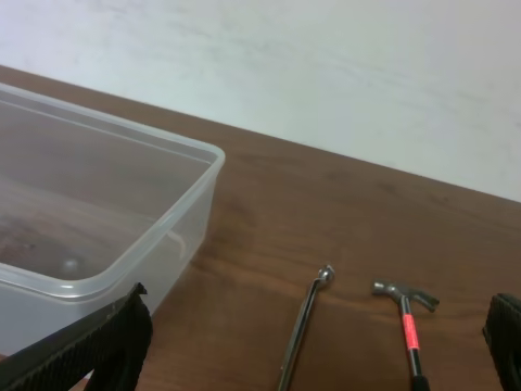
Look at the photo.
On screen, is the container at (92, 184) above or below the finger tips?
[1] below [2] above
2
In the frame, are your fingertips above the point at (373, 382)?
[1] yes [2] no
1
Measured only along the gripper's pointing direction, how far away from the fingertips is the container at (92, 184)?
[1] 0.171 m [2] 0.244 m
2
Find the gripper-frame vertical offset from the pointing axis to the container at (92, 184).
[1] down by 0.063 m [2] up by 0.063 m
1
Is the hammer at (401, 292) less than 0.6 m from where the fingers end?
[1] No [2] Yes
2
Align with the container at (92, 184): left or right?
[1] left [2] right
1
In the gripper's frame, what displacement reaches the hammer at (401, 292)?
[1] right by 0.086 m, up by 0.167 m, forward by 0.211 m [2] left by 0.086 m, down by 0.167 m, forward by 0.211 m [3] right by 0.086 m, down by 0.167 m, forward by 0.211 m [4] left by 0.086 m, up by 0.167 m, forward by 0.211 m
3
